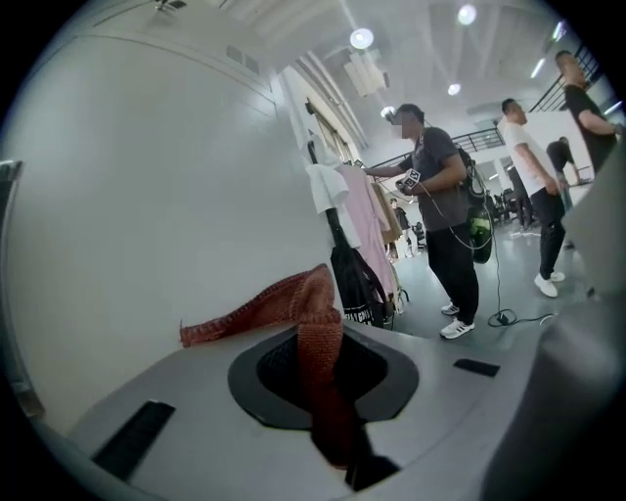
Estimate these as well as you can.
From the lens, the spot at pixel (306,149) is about 78.2 centimetres away.
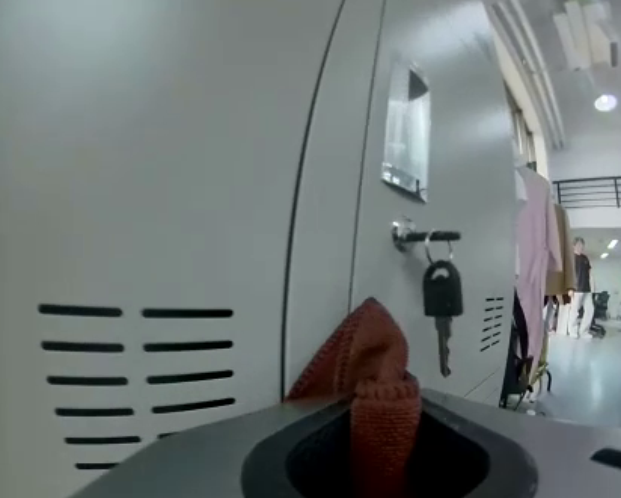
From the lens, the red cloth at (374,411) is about 6.7 centimetres away.
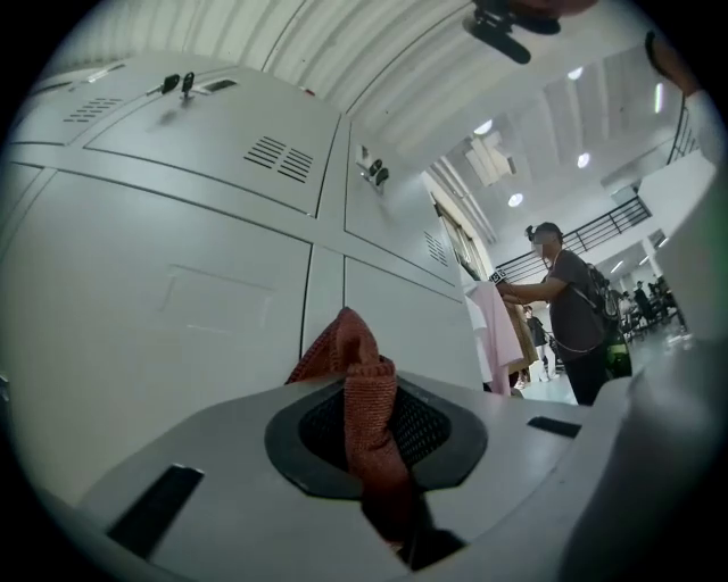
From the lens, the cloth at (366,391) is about 8.0 centimetres away.
